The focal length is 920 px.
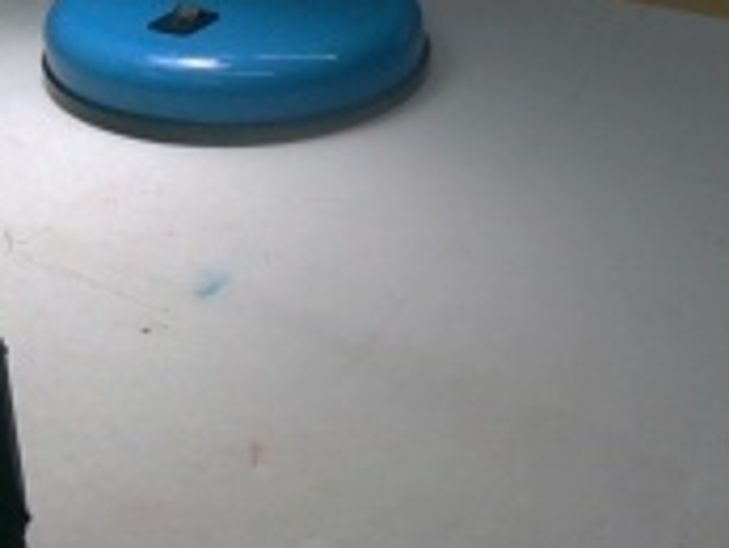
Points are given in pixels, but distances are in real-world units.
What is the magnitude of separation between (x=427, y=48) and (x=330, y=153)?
3.51 inches

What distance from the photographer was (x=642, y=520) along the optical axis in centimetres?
17.3

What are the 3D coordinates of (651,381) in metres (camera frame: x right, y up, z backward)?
(0.066, -0.025, -0.207)

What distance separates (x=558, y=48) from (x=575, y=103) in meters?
0.05

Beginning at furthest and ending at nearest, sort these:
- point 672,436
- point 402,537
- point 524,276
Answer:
1. point 524,276
2. point 672,436
3. point 402,537

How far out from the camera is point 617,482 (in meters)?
0.18

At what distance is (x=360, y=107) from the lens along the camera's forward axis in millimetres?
317

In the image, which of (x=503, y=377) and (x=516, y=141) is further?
(x=516, y=141)

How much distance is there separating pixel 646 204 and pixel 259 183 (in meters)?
0.12

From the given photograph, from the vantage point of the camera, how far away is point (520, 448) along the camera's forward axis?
0.19 metres

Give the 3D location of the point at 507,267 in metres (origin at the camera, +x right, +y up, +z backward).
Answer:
(0.039, 0.001, -0.245)

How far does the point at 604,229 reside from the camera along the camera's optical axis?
0.854 ft

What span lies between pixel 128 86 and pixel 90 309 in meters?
0.10

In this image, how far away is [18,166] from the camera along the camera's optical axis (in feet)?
0.95

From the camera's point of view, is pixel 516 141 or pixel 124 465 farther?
pixel 516 141

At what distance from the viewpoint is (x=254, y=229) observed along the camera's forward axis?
259 mm

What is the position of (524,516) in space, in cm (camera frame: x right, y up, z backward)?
(3.1, -4.7, -17.4)

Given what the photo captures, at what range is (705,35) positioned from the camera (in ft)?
1.27

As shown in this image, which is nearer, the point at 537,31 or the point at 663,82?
the point at 663,82

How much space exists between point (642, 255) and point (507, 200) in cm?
4.5

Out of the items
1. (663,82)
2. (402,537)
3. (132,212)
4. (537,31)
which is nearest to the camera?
(402,537)

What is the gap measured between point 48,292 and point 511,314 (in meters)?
0.12

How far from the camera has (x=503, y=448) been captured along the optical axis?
189mm
